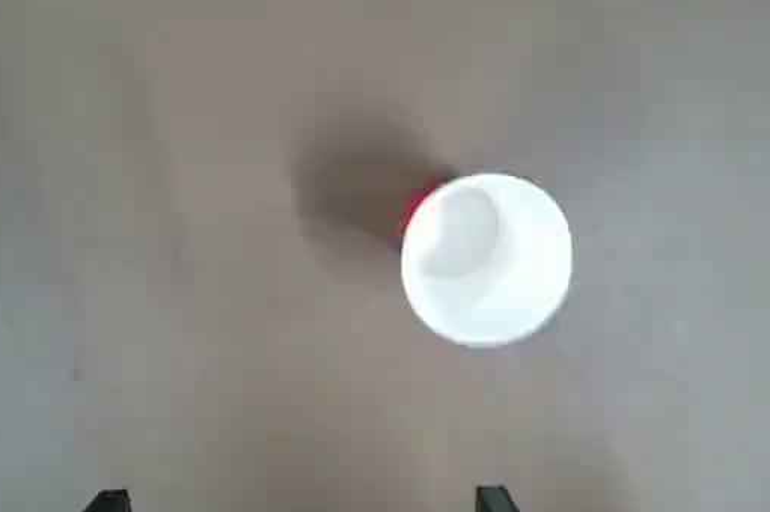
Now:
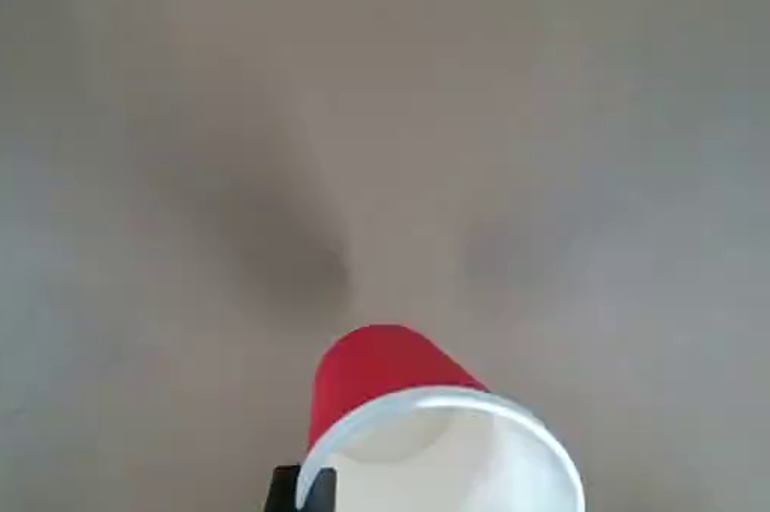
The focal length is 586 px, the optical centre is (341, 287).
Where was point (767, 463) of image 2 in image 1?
[635, 419]
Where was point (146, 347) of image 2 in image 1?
[59, 389]
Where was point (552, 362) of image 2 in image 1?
[424, 353]
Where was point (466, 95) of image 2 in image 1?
[301, 130]
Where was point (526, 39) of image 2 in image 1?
[342, 78]
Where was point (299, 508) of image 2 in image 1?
on the gripper
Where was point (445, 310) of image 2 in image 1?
[320, 319]
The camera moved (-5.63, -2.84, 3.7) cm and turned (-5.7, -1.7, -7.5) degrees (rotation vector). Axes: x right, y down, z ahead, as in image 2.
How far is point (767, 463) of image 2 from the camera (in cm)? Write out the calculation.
In image 1: (635, 419)
Lens distortion: small
Without the rotation = (635, 419) rotated by (5.7, 1.7, 7.5) degrees = (635, 398)
Parallax in x = 635 - 767 = -132 px
Pixels from centre = 635 - 341 = 294 px
Depth = (focal length × move right - pixels from centre × move ahead) / parallax = (586 × (-5.63) - 294 × 3.7) / (-132) = (-3299.18 - 1087.8) / (-132) = -4386.98 / (-132) = 33.2 cm
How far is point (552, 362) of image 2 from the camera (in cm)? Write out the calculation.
In image 1: (424, 353)
Lens distortion: small
Without the rotation = (424, 353) rotated by (5.7, 1.7, 7.5) degrees = (436, 306)
Parallax in x = 436 - 552 = -116 px
Pixels from centre = 436 - 341 = 95 px
Depth = (focal length × move right - pixels from centre × move ahead) / parallax = (586 × (-5.63) - 95 × 3.7) / (-116) = (-3299.18 - 351.5) / (-116) = -3650.68 / (-116) = 31.5 cm
